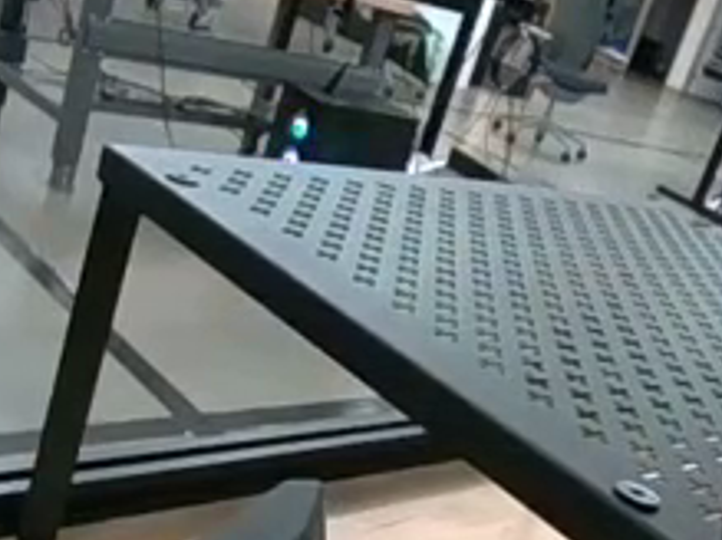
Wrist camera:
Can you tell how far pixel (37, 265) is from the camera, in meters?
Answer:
Maybe 2.855 m.
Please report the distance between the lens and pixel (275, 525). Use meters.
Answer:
Somewhere near 0.093 m.
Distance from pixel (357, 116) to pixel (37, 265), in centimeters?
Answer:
Best guess: 122.9 cm.
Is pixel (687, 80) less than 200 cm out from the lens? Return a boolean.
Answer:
false
